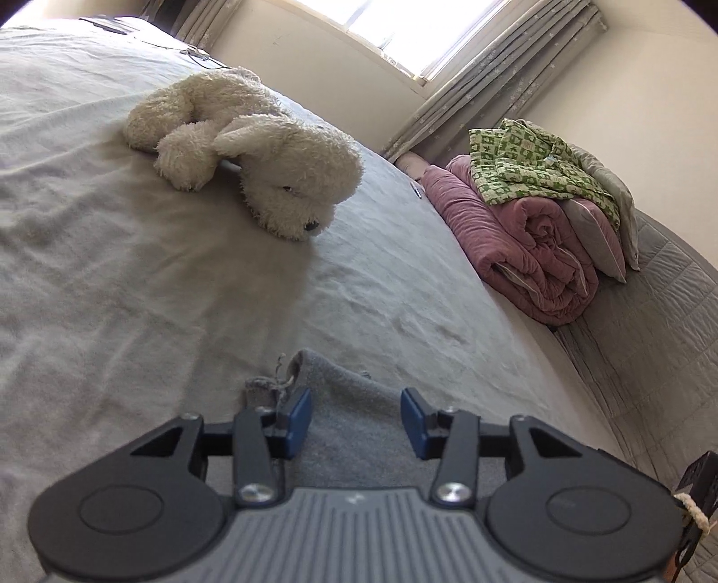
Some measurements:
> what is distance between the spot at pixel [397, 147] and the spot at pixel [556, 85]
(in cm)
around 139 centimeters
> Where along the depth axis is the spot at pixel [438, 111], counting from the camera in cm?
around 181 centimeters
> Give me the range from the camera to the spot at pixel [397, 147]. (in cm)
around 196 centimeters
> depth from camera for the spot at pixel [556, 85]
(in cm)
around 169 centimeters
